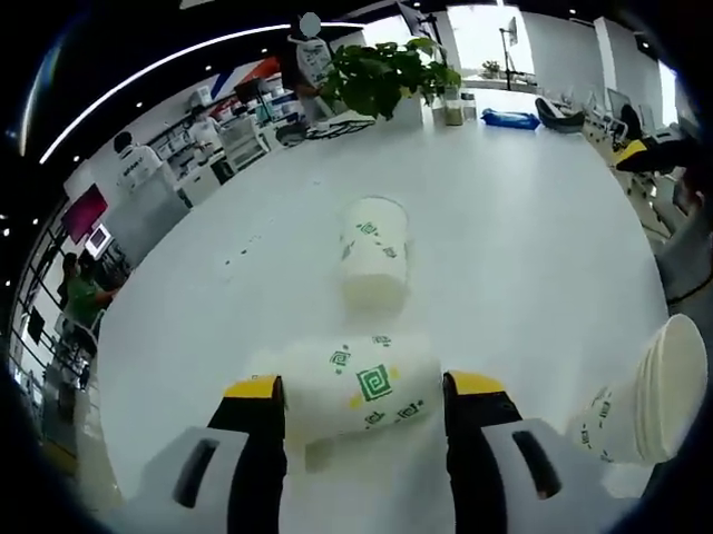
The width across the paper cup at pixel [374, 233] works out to 5 cm.
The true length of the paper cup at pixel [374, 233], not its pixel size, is 10 cm.
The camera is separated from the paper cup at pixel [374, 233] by 19 cm.
